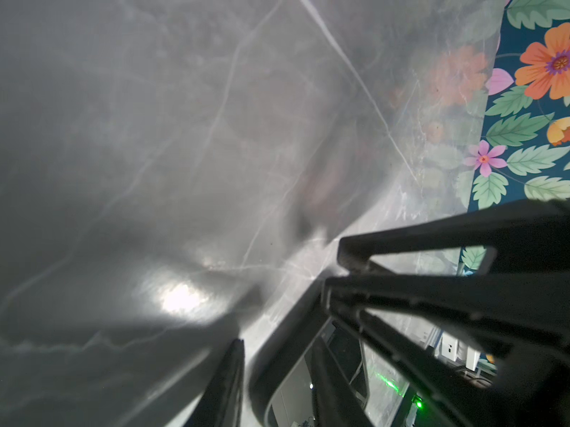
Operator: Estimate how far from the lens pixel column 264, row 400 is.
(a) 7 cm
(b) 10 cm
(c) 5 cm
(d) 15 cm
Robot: b
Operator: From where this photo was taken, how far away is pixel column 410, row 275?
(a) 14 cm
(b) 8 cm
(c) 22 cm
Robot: b
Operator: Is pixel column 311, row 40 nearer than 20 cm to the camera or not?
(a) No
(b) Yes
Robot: b
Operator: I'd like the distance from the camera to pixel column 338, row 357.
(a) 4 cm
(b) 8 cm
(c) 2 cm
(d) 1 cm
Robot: b
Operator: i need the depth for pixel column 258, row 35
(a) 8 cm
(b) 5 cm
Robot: a
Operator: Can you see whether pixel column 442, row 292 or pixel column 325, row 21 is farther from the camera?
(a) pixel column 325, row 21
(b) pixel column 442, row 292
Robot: a
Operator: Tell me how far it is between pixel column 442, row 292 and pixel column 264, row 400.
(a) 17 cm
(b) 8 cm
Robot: b
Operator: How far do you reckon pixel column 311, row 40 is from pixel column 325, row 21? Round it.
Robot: 1 cm
